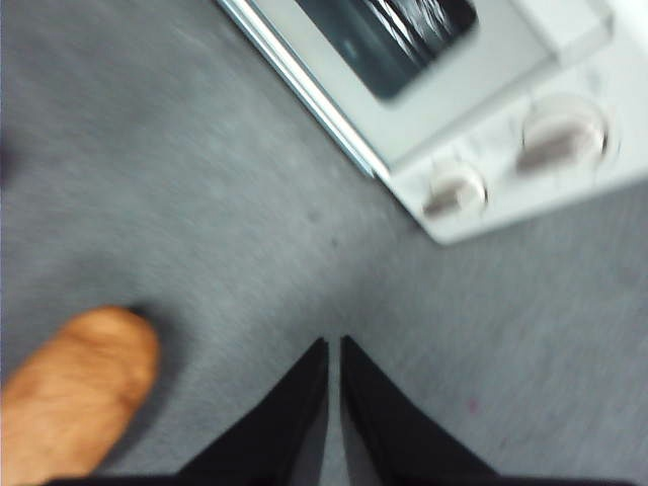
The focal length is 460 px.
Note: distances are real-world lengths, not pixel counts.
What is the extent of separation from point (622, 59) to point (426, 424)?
6.66 inches

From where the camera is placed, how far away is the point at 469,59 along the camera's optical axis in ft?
0.717

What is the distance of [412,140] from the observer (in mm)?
277

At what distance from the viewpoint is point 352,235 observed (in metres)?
0.330

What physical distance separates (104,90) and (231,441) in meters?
0.271

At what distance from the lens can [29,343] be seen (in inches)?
9.21

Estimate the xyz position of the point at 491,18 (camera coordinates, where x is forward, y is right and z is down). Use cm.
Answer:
(19.9, 6.9, -9.7)

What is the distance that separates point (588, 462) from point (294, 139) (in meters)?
0.348

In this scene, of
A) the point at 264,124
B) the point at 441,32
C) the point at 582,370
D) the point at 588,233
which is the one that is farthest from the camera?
the point at 588,233

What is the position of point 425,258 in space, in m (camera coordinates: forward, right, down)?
(0.353, 0.073, 0.013)

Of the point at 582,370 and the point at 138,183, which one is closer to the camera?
the point at 138,183

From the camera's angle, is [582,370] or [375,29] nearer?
[375,29]

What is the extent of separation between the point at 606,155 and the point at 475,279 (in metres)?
0.180

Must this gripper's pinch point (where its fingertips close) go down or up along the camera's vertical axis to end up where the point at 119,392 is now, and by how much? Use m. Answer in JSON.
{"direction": "down", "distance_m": 0.037}

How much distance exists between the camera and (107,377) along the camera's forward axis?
203 millimetres

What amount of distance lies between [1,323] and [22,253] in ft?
0.121

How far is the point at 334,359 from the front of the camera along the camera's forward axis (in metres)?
0.301

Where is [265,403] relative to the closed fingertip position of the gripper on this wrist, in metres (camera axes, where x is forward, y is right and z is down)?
(-0.037, -0.013, 0.001)

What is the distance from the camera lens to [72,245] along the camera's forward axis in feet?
0.830

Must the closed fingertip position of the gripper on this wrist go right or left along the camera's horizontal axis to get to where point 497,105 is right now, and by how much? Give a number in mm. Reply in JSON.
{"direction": "right", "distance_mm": 79}

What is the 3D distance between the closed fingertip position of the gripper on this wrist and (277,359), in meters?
0.171

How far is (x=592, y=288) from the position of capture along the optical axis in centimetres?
42.3

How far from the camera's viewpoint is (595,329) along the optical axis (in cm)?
41.2

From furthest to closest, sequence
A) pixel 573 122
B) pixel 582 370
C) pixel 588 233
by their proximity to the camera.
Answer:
pixel 588 233, pixel 582 370, pixel 573 122

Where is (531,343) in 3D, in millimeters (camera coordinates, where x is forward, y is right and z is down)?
(376, 163, 84)

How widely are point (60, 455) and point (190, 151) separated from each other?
182 millimetres
